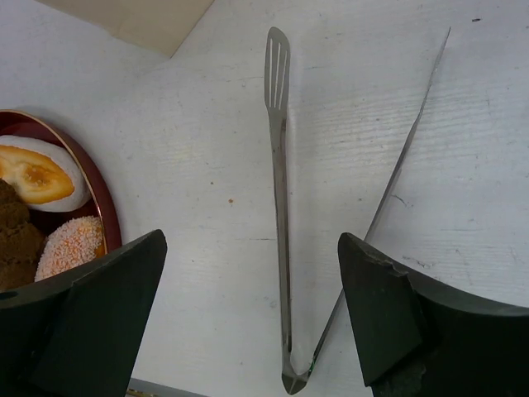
> The loaf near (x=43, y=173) gets reached by a sideways scan starting at the image centre if the scan goes which way, left or right?
Left.
> Suppose the loaf were carried across to the other side of the gripper. Would the gripper then be to the right of it, as the camera sees it?
No.
> If the plate near (x=17, y=123) were pushed a little toward the right edge of the frame, would it get farther from the centre?
No.
